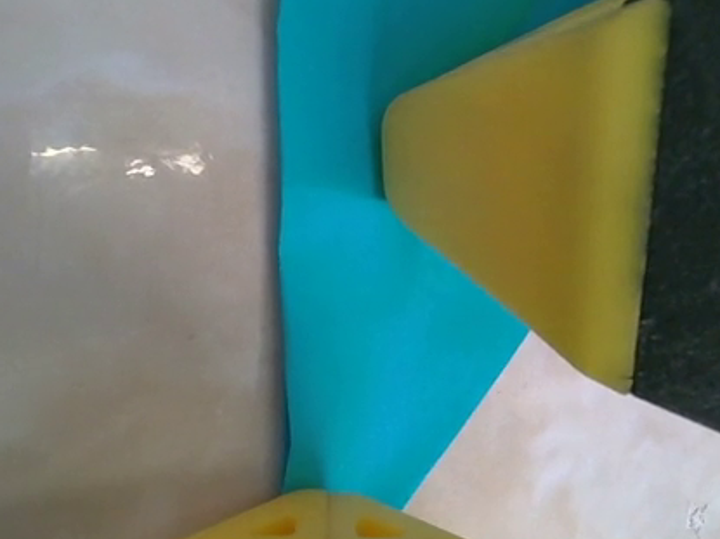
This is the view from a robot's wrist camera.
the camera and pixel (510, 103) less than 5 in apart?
Yes.
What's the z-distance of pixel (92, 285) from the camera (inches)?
Around 3 in.
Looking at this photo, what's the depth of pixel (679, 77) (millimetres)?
Around 52 mm.
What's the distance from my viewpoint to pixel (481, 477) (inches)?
Around 4 in.
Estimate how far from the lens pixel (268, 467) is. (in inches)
Around 4 in.
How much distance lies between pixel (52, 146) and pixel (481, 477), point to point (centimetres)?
Around 8 cm.
